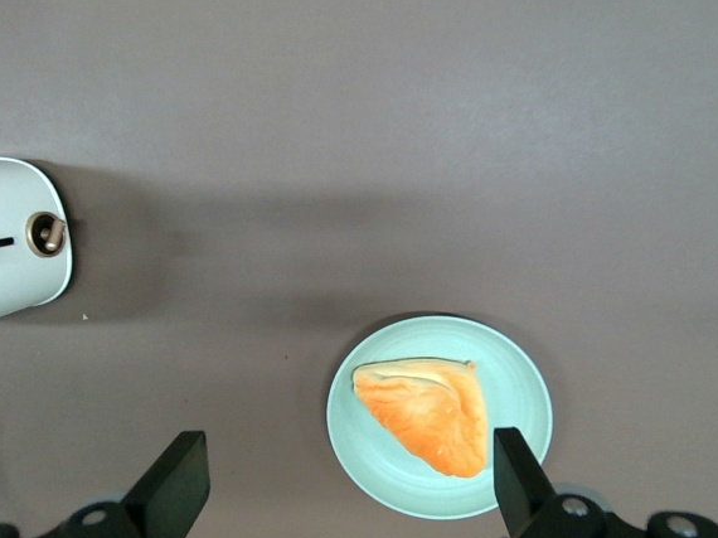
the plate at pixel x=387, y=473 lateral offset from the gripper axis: right: 0.9 cm
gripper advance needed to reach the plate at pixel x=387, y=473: 28.5 cm
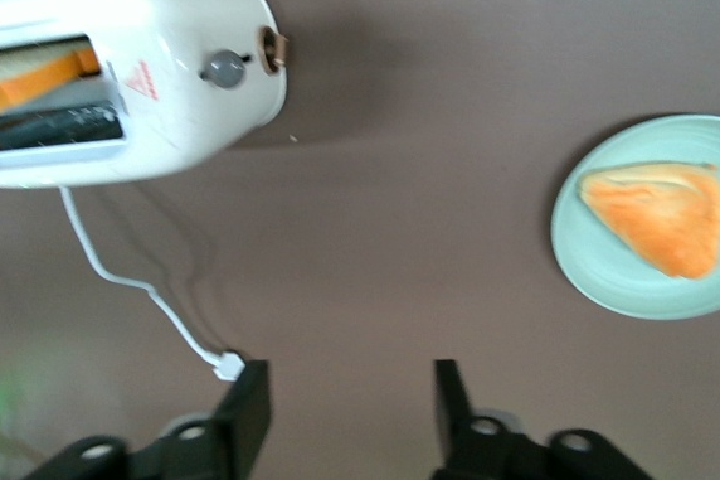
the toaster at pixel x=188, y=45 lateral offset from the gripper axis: left: 11.2 cm
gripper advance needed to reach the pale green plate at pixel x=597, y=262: 30.7 cm
